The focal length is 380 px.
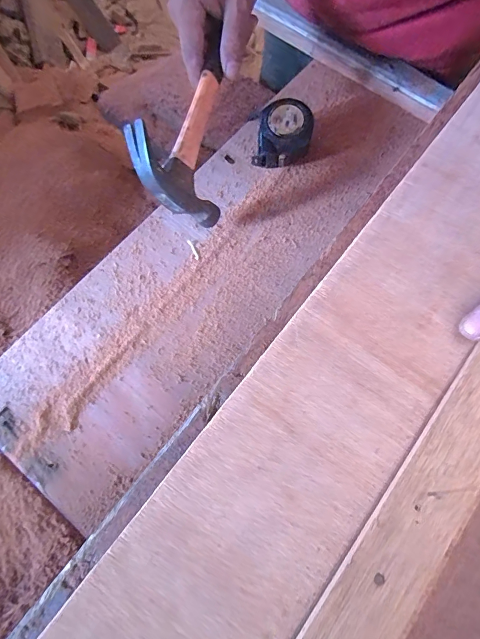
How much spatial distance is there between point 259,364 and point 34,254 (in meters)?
0.455

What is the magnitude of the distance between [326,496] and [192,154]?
29.7 centimetres

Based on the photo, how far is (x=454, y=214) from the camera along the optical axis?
265 mm

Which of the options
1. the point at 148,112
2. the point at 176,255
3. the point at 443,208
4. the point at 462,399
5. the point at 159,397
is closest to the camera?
the point at 462,399

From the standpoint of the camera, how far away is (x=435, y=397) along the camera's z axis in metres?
0.221

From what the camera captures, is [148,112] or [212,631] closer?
[212,631]

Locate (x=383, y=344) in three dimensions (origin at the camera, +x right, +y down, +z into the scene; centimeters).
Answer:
(8.7, 1.5, 23.2)

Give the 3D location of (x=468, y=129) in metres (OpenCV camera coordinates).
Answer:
(0.174, -0.145, 0.290)

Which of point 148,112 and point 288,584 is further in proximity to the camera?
point 148,112

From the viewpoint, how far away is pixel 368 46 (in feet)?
1.439

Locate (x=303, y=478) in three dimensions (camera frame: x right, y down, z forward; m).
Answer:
(0.034, 0.086, 0.206)

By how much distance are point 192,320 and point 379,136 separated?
0.311 m

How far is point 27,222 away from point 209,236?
352mm

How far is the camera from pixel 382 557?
18.8 centimetres

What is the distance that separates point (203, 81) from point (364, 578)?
0.401 m

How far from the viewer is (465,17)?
1.118 feet

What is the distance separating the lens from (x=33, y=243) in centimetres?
55.7

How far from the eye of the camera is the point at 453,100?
0.320 metres

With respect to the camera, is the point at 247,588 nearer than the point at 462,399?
Yes

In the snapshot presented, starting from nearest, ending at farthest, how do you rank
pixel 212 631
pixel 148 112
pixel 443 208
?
pixel 212 631 < pixel 443 208 < pixel 148 112

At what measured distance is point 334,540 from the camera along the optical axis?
19.7cm

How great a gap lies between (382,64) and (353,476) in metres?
0.475

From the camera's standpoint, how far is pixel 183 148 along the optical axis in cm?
33.9
